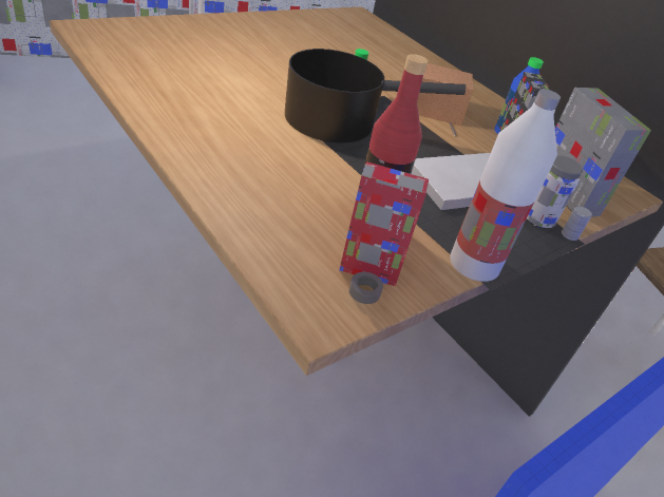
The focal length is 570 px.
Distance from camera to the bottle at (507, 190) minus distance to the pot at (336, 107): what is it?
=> -0.313 m.
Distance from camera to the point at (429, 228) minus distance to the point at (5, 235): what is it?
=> -1.064 m.
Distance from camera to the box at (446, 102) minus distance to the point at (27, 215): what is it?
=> -0.858 m.
